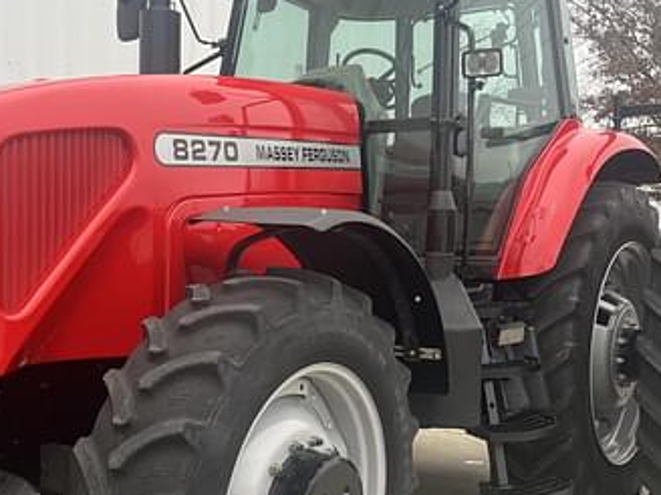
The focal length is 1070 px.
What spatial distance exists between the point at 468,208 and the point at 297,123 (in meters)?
0.91

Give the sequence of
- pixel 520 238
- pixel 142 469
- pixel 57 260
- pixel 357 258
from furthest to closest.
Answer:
pixel 520 238 → pixel 357 258 → pixel 57 260 → pixel 142 469

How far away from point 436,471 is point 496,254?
204cm

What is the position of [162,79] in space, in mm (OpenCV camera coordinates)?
(-520, -519, 3312)

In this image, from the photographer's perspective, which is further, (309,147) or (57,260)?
(309,147)

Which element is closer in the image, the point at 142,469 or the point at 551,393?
the point at 142,469

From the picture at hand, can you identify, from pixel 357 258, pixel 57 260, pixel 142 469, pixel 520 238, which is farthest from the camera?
pixel 520 238

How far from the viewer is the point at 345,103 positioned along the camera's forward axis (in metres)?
3.99

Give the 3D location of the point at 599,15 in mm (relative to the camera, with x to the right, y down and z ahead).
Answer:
(6229, -5400, 25851)

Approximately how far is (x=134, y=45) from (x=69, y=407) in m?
4.85

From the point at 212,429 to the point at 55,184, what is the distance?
2.93 ft

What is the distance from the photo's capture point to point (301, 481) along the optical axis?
2871 mm

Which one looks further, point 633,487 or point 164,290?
point 633,487

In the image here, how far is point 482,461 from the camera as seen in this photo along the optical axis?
620 centimetres

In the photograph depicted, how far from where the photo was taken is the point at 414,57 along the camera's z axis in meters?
4.10

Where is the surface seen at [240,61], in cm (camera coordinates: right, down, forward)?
(-37, -77, 445)

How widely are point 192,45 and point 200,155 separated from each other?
5.42 m

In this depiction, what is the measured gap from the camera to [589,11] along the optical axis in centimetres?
2605

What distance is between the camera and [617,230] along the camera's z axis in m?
4.87

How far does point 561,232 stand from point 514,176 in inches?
12.7

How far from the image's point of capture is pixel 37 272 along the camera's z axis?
115 inches

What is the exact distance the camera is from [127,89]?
125 inches

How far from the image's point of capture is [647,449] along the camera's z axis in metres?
4.29
